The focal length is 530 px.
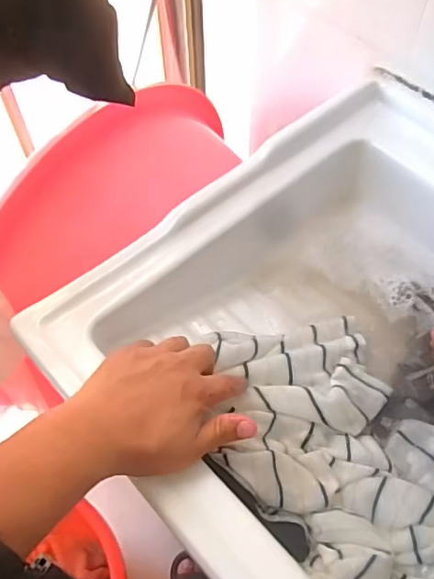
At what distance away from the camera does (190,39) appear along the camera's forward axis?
876 millimetres

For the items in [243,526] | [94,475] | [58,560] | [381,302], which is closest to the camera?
[94,475]

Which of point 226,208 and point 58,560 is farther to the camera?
point 58,560

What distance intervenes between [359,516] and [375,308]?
0.236 metres

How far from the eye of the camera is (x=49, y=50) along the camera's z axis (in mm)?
451

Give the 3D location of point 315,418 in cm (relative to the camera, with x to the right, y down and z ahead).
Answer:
(9.4, 12.4, 49.5)

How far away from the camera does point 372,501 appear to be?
1.500 ft

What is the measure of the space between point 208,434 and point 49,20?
0.348 metres

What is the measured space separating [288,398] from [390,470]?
0.381 ft

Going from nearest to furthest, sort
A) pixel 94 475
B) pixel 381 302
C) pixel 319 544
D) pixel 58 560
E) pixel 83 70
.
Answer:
pixel 94 475
pixel 319 544
pixel 83 70
pixel 381 302
pixel 58 560

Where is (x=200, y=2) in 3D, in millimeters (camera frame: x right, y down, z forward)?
(-23, -435, 840)

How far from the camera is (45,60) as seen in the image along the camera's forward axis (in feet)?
1.498

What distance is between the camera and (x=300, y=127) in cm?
60.3

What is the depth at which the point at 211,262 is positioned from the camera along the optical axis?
1.911ft

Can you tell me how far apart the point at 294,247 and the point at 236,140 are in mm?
433

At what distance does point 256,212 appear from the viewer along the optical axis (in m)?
0.594

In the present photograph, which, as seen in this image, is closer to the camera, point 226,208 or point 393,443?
point 393,443

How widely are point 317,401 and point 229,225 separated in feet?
0.696

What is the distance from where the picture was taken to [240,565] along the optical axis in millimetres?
368

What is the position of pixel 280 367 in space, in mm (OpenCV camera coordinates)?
(63, 77, 513)

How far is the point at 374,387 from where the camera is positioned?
0.532 meters

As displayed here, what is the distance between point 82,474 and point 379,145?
1.578 feet
